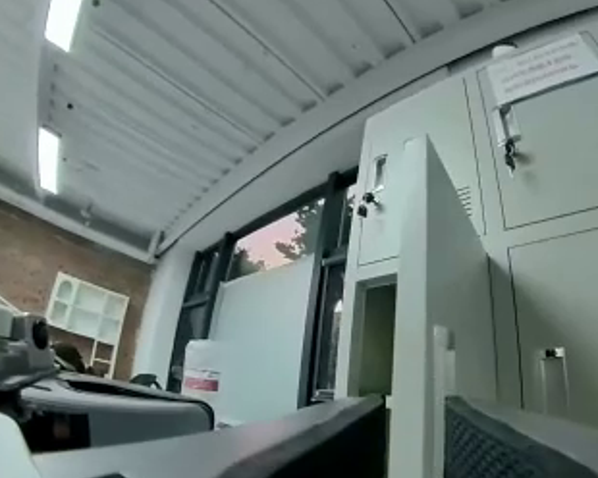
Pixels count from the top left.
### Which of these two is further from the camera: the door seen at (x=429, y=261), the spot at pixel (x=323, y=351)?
The spot at pixel (x=323, y=351)

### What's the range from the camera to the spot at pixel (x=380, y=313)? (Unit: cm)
56.5 cm

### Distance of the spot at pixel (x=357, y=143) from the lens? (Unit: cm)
185.1 cm

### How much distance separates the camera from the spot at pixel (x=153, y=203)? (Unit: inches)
145.9 in

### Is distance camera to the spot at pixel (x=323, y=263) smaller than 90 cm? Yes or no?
No

